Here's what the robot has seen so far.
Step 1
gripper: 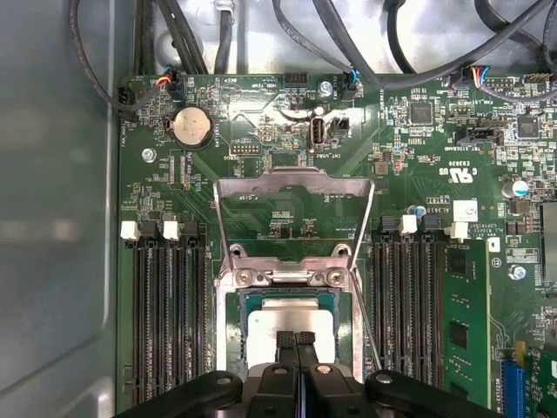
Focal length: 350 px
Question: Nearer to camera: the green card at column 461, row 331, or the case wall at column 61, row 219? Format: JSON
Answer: {"result": "case wall"}

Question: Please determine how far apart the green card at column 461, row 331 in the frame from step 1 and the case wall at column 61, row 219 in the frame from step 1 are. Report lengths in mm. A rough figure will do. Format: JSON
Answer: {"result_mm": 183}

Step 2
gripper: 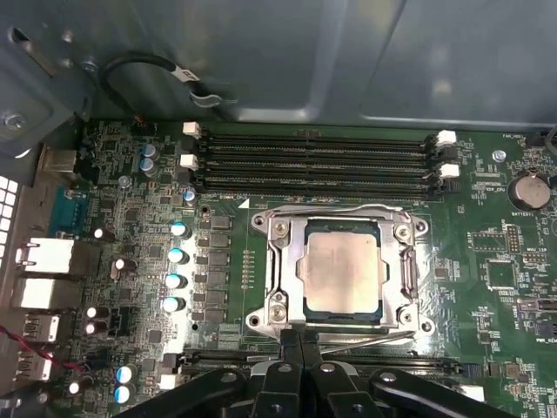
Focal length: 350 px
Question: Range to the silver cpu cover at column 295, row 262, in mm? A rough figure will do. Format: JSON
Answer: {"result_mm": 190}

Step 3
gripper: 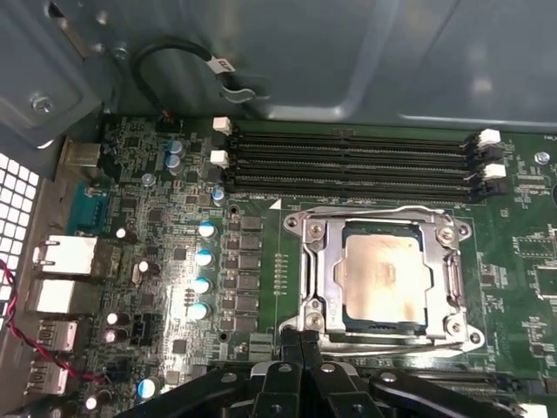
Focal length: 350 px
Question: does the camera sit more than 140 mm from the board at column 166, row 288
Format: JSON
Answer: {"result": true}

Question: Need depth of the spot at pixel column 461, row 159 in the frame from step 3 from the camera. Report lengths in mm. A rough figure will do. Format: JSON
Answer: {"result_mm": 196}

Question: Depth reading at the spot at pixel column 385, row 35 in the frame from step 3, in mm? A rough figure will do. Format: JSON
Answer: {"result_mm": 145}

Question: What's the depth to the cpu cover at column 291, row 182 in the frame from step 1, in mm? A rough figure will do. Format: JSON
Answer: {"result_mm": 129}

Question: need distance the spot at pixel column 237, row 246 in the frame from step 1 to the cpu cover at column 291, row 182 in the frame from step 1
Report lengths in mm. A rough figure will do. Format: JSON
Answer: {"result_mm": 65}

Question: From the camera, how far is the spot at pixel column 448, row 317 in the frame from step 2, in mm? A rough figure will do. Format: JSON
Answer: {"result_mm": 189}

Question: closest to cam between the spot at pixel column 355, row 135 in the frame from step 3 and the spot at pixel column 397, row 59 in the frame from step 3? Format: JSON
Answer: {"result": "spot at pixel column 397, row 59 in the frame from step 3"}

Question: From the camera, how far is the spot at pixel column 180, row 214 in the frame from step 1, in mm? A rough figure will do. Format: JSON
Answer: {"result_mm": 183}

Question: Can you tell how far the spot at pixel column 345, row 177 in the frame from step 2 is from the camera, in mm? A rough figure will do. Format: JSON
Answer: {"result_mm": 205}

